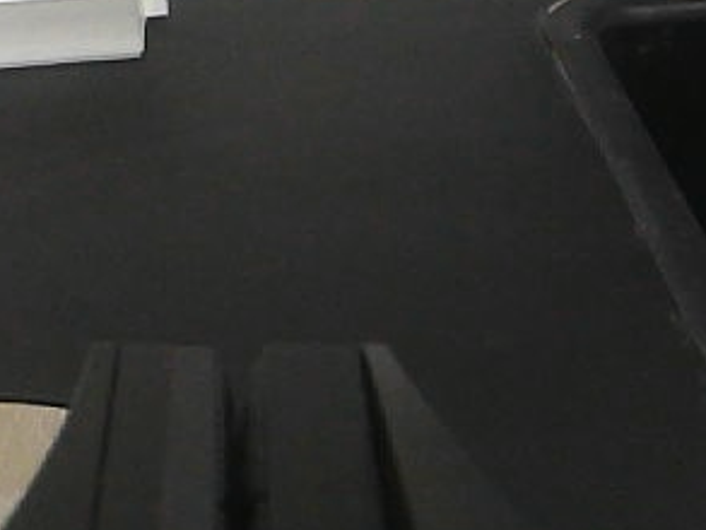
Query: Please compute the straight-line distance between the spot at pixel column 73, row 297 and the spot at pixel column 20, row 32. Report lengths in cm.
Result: That's roughly 19.3 centimetres.
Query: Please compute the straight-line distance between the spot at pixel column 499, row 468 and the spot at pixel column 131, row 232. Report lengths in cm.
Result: That's roughly 19.6 centimetres.
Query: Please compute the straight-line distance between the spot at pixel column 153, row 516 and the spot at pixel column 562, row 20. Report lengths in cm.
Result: That's roughly 59.2 centimetres.
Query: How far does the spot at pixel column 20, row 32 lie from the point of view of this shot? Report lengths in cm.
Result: Somewhere near 61.5 centimetres.
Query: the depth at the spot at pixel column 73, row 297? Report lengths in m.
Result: It's about 0.494 metres away.
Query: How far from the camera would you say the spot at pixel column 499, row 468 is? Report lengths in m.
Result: Its depth is about 0.425 metres.
